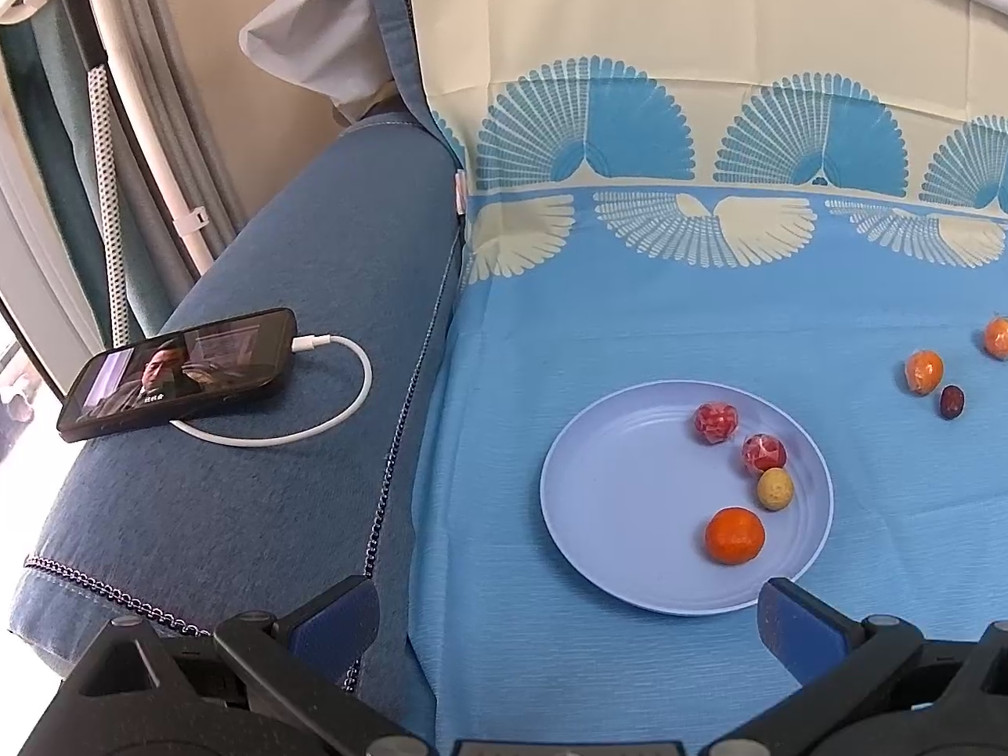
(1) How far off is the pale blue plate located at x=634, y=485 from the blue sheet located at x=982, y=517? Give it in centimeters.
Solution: 27.1
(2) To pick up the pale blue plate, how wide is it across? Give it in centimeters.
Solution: 19.8
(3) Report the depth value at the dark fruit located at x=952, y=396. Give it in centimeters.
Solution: 42.3
